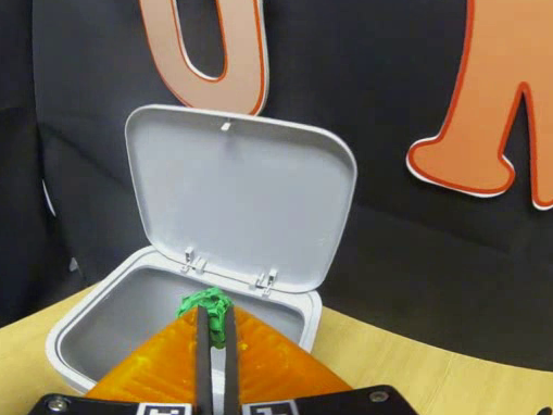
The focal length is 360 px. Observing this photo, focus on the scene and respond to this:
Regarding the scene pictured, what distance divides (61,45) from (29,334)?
664mm

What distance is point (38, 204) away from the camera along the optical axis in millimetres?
762

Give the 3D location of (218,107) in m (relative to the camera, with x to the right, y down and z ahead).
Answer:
(-0.076, -0.155, 0.453)

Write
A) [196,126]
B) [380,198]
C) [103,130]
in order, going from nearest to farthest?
1. [196,126]
2. [380,198]
3. [103,130]

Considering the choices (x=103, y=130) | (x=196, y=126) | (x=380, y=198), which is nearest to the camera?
(x=196, y=126)

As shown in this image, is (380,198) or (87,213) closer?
(380,198)

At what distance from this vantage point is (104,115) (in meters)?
0.590

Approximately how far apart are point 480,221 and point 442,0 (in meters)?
0.257

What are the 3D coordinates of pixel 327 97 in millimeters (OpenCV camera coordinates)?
(59, -133, 361)

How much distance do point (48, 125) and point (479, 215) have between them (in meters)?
0.855

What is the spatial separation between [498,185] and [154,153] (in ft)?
1.097

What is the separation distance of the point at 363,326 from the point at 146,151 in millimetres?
556

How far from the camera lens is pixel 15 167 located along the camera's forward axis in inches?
26.04

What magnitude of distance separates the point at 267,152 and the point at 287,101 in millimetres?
175

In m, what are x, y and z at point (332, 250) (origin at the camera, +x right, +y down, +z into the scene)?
(0.049, 0.042, 0.293)

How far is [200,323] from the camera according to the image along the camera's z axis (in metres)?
0.126

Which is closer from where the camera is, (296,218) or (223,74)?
(296,218)

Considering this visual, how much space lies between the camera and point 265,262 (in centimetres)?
32.8

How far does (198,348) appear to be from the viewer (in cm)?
10.9

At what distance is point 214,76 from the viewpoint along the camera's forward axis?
437 millimetres

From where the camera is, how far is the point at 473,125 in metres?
0.292

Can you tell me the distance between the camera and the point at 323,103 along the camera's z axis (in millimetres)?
369

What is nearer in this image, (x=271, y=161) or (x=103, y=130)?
(x=271, y=161)
